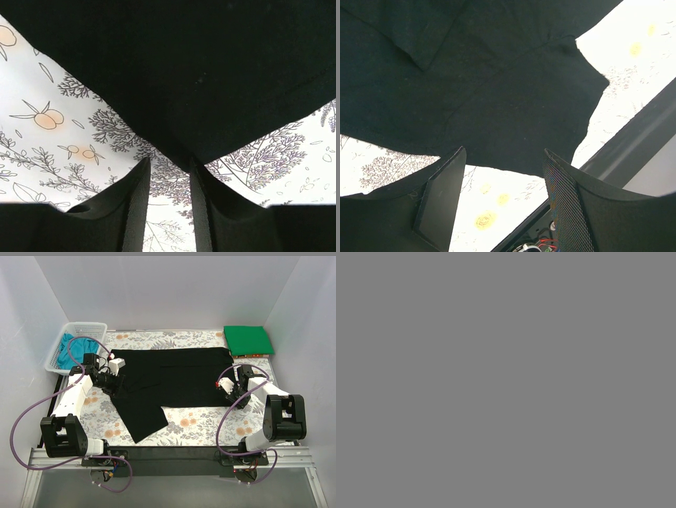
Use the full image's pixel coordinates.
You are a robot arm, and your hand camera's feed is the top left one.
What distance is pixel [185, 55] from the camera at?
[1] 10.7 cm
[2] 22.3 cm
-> 1
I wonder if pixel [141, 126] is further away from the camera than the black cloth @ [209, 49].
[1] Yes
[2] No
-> 1
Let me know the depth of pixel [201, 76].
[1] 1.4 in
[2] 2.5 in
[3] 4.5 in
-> 3
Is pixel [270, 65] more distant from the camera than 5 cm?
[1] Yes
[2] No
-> 1
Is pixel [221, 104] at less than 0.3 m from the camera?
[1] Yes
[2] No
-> 1
